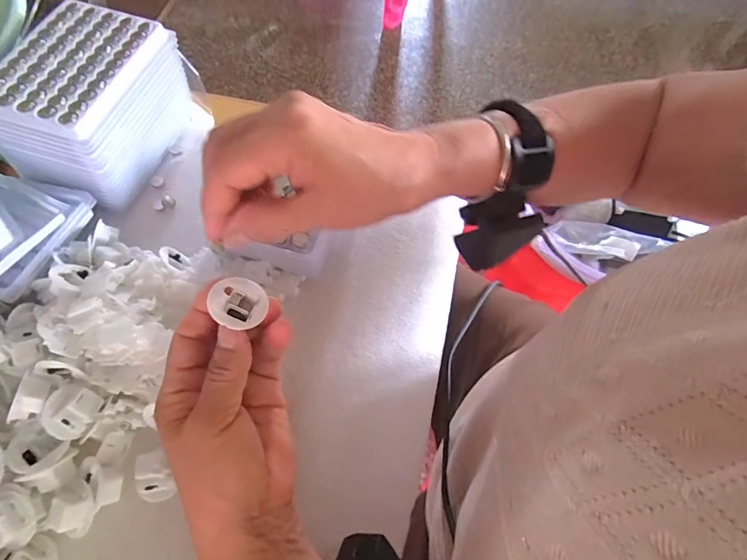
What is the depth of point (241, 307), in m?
0.24
